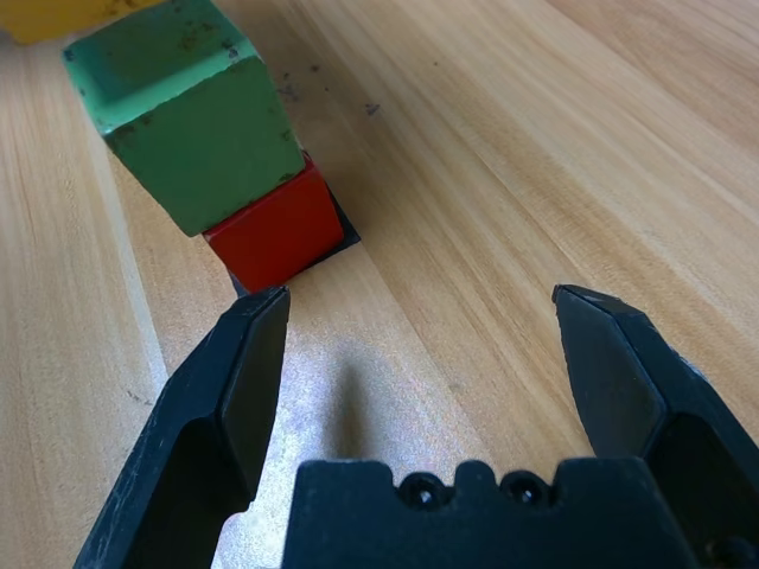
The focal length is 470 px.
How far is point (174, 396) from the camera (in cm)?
8.1
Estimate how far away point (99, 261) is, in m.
0.186
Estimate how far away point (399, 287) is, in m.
0.162
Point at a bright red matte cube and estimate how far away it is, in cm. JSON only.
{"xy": [279, 231], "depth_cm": 15.2}
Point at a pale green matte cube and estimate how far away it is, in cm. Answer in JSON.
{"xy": [208, 155], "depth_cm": 12.0}
